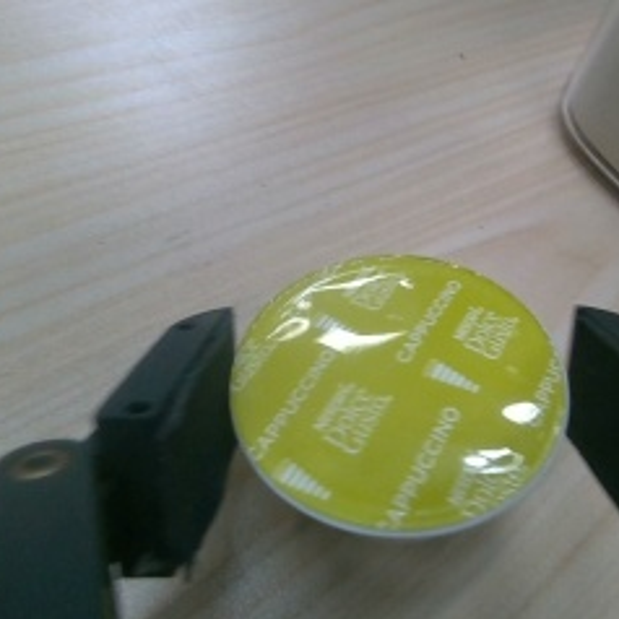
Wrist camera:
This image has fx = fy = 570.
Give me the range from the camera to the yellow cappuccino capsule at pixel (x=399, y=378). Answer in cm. 8.0 centimetres
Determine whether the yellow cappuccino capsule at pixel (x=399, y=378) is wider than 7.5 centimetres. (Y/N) N
